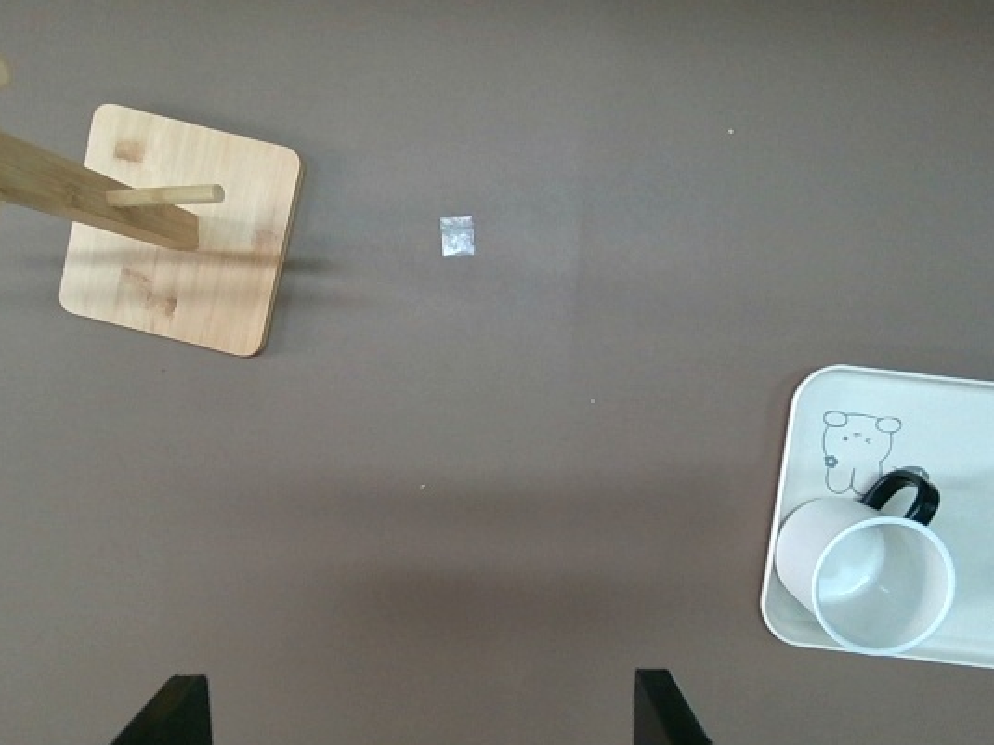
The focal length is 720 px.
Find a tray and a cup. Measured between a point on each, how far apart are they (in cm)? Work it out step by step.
Tray: pixel (861, 422), depth ≈ 54.4 cm
Cup: pixel (868, 571), depth ≈ 55.6 cm
Offset across the image ≈ 11.6 cm
Depth offset = 55.6 - 54.4 = 1.2 cm
Distance = sqrt(offset across the image^2 + depth offset^2) = sqrt(11.6^2 + 1.2^2) = 11.7 cm
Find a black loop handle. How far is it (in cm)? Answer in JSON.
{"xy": [894, 482], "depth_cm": 52.6}
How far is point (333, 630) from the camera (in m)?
0.575
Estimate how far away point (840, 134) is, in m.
0.527
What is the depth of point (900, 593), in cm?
52.2
